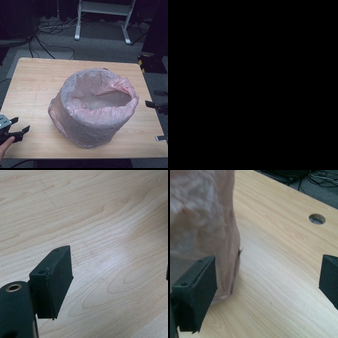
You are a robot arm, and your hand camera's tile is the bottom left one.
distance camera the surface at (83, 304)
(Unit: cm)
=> About 15.2 centimetres from the camera.
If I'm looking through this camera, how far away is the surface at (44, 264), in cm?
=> Looks like 8.4 centimetres.
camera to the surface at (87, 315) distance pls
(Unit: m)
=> 0.145 metres or so.
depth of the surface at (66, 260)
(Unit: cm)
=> Estimated at 9.7 centimetres.
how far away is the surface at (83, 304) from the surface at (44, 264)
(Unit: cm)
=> Approximately 8.3 centimetres.
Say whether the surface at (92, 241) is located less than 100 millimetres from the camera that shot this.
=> nope
